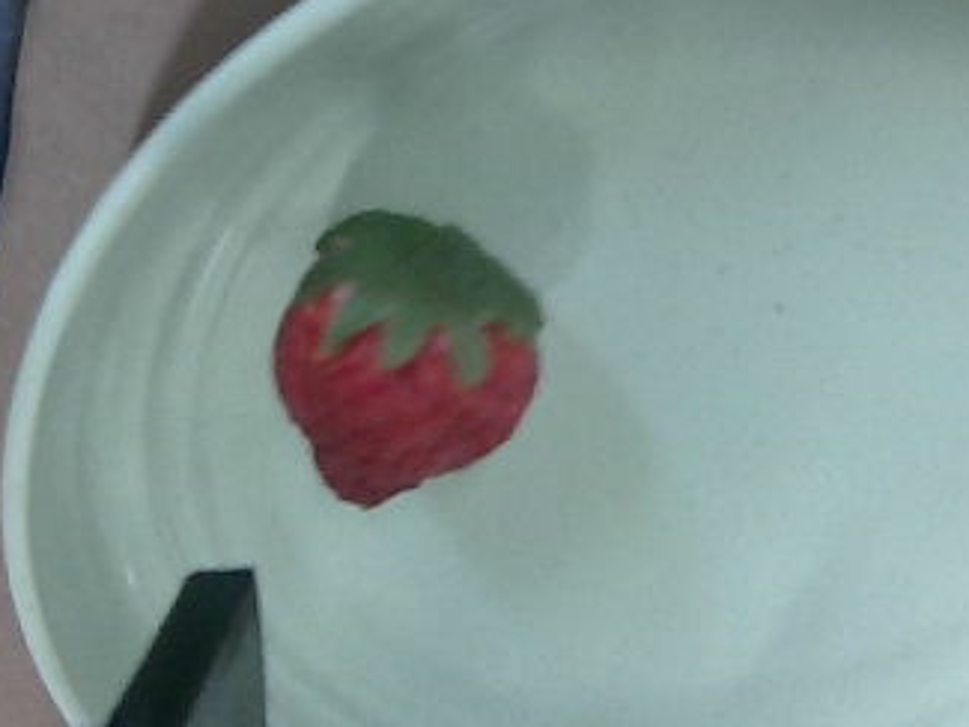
Prompt: how far is the plate at (898, 305) off the gripper line vertically in the hand cam
Response: Target offset 1.1 inches up.

Prompt: Advance the TCP 2 inches along its approach direction: would it remain short of the plate at (898, 305)? Write 1 for yes and 0 for no.
Response: 0

Prompt: If the gripper were to line up with the plate at (898, 305), would it shift left or right?
Response: Right, that's it.

